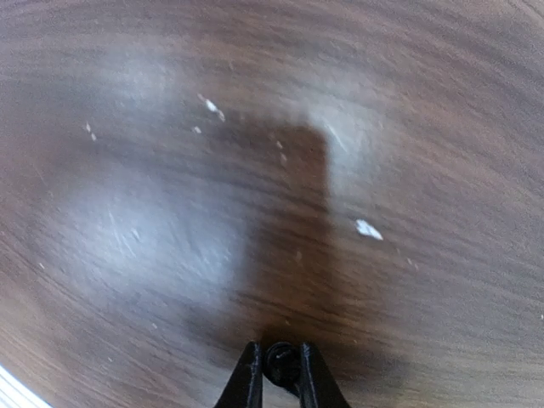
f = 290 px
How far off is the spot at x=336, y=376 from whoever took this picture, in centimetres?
The spot at x=336, y=376 sits about 9.3 cm away.
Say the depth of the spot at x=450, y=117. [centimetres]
About 7.7 cm.
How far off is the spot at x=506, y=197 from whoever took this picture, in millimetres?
Approximately 78 mm.
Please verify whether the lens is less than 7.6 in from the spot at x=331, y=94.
yes
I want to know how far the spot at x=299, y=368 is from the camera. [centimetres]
Its depth is about 7.8 cm.
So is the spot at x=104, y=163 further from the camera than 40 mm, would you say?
yes
